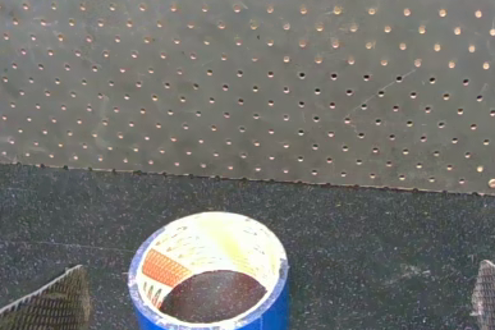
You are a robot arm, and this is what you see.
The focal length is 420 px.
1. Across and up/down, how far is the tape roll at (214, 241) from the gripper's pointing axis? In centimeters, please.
4.8 left, 12.0 down
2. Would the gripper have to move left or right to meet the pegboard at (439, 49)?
right
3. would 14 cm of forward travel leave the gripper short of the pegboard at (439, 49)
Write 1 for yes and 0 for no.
1
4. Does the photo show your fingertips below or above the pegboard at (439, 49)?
below
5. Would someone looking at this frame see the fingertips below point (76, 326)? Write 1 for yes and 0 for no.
0
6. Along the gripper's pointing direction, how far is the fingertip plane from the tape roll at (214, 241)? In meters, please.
0.143
